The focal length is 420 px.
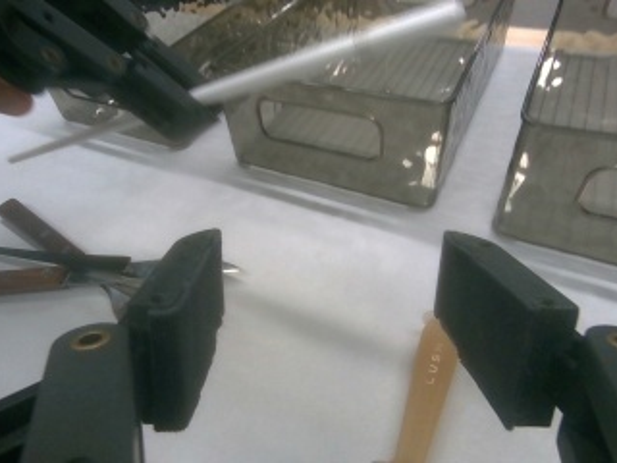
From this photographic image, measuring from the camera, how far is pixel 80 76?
0.470ft

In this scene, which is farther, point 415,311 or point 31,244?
point 31,244

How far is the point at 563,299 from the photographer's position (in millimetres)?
71

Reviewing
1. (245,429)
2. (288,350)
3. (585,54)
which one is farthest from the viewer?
(585,54)

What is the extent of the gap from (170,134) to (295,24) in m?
0.216

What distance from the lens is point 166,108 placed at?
0.168 meters

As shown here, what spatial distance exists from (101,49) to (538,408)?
166mm

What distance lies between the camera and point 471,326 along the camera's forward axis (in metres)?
0.087

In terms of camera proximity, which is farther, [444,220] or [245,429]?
[444,220]

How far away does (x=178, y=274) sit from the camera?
7.6 cm

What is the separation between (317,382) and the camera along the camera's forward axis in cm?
19.6

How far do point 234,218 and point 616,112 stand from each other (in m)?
0.294

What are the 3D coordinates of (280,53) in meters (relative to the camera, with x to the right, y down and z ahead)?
(-0.023, -0.143, 0.334)

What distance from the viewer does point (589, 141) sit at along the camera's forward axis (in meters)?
0.187

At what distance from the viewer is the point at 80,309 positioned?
23.6 centimetres

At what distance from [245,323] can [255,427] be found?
0.178 feet

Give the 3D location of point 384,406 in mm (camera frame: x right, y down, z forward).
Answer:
(34, 77, 187)
